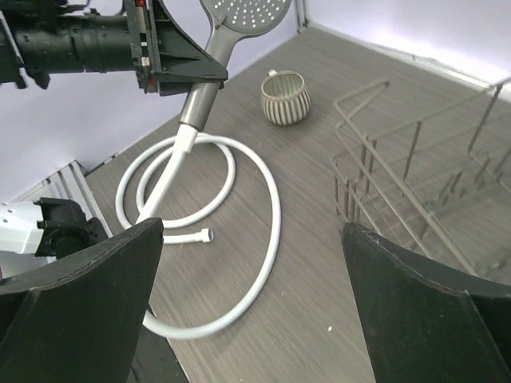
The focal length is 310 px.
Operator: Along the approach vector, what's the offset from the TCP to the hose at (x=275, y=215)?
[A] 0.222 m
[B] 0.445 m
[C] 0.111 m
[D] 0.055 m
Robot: A
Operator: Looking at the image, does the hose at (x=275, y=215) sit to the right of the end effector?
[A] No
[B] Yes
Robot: B
